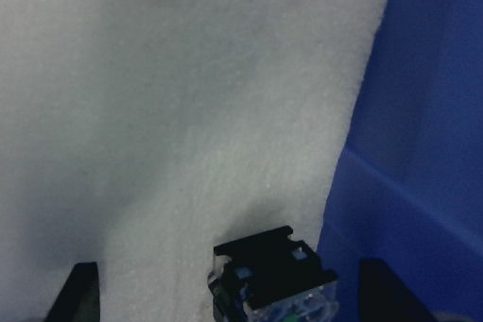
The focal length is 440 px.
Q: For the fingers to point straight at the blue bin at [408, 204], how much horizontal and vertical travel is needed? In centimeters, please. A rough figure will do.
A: Translate 6 cm right and 3 cm up.
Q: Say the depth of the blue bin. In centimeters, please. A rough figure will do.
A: It's about 15 cm away.
